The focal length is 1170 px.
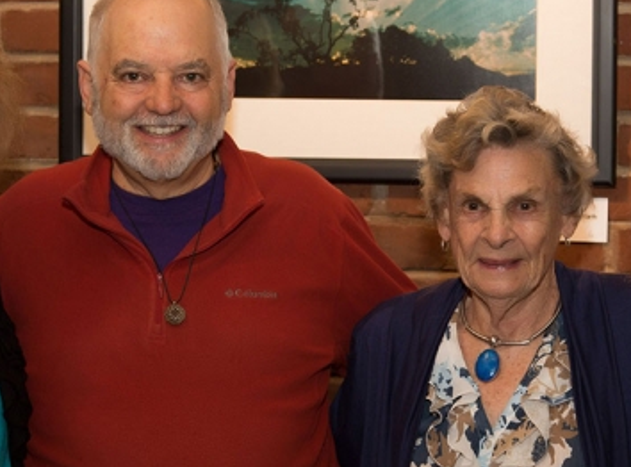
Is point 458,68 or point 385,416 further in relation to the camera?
point 458,68

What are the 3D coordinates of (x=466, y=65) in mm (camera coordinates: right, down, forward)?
(355, -397, 2744)

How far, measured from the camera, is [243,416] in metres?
2.17

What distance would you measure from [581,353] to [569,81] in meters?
0.85

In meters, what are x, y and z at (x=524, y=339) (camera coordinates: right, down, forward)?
(0.39, 0.20, 2.16)

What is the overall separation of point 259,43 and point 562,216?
97 centimetres

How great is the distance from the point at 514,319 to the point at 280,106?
2.97ft

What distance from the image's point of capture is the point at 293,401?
2221mm

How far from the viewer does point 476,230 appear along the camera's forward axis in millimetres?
2088

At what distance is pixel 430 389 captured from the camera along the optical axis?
2.16m

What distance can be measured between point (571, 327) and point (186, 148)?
788 mm

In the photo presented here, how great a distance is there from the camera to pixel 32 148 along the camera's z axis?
289cm

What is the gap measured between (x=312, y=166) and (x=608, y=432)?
104cm

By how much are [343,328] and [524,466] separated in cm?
50

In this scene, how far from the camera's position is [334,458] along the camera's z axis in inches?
92.0

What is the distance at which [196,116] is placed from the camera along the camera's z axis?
2218 mm

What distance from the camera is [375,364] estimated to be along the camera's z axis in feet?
7.35

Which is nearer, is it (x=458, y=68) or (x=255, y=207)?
(x=255, y=207)

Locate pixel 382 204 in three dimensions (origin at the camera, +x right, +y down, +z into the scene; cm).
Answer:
(16, -7, 281)

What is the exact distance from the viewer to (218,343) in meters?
2.19

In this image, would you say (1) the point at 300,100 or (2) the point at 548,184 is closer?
(2) the point at 548,184
